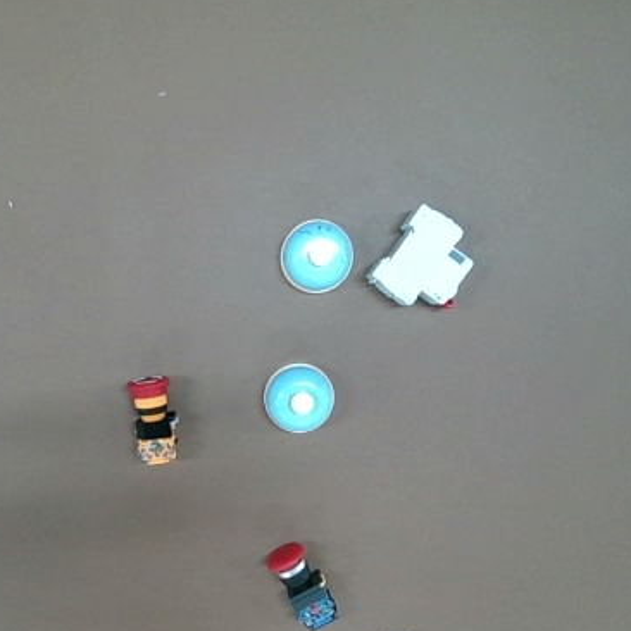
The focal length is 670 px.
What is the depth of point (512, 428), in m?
0.620
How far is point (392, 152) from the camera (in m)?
0.587
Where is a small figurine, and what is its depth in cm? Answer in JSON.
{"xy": [306, 588], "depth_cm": 62.4}
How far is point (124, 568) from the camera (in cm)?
65.1
